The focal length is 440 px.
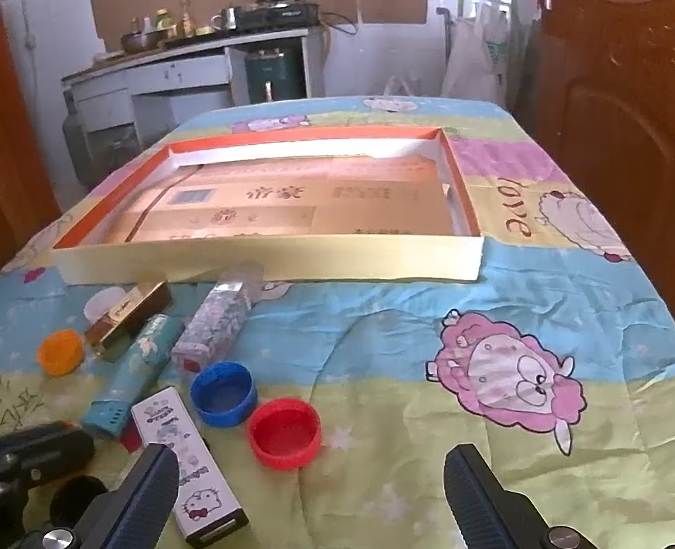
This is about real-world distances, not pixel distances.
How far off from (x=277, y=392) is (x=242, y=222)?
0.555 ft

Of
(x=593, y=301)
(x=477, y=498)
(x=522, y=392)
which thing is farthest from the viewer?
(x=593, y=301)

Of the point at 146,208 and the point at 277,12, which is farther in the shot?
the point at 277,12

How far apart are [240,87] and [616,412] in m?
1.896

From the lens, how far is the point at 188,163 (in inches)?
18.28

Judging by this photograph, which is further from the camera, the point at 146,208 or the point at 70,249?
the point at 146,208

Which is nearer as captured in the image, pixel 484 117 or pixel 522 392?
pixel 522 392

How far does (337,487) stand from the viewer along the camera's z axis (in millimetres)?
154

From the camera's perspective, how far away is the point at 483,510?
0.081m

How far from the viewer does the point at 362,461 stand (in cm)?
16.3

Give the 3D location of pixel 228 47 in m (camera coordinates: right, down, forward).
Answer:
(-0.429, -0.949, 1.590)

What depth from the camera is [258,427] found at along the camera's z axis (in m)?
0.172

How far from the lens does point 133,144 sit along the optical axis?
6.352 feet

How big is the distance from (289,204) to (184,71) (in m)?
1.656

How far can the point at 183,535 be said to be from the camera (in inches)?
5.37

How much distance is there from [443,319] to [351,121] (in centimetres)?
41.3

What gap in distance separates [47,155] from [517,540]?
10.388ft

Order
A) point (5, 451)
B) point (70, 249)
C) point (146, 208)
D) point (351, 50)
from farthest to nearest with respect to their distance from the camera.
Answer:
point (351, 50) > point (146, 208) > point (70, 249) > point (5, 451)

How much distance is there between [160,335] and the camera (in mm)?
222

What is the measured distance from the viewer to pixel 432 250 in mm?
243

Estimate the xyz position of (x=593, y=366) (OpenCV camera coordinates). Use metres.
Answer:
(0.135, 0.043, 0.197)

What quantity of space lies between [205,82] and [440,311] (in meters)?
1.792

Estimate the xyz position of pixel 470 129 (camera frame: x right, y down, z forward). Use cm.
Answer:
(17.7, -19.6, 54.3)
